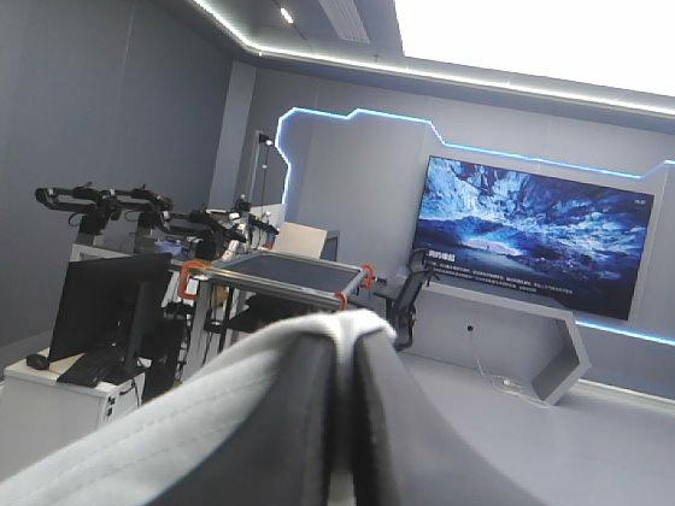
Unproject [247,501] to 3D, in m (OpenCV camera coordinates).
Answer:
(-0.010, 0.026, 0.066)

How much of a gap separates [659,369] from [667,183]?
1.584 meters

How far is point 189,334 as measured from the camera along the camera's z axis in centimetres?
275.1

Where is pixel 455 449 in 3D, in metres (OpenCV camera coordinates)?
(0.015, 0.025, 0.078)

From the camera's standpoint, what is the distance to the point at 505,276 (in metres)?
5.408

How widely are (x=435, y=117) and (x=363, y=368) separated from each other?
5.587 m

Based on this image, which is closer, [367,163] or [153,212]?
[153,212]

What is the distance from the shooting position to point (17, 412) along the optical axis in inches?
70.22

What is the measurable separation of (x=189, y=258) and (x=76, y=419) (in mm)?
1122

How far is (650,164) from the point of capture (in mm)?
5177

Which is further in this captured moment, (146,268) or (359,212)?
(359,212)

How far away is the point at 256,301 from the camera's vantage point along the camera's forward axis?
3056 millimetres

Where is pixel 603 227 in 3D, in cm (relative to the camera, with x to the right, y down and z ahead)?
(232.9, -23.1, 525.6)

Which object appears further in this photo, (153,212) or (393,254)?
(393,254)

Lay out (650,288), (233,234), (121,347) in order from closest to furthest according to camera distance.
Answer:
(121,347) → (233,234) → (650,288)

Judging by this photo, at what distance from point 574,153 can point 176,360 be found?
4069mm

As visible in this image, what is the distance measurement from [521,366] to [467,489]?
5.684m

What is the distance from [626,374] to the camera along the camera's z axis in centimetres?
526.3

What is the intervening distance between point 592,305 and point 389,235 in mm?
1863

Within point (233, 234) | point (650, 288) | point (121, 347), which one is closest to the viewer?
point (121, 347)

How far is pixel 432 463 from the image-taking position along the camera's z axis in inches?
2.95

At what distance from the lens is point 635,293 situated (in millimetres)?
5203

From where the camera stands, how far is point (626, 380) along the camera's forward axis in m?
5.263
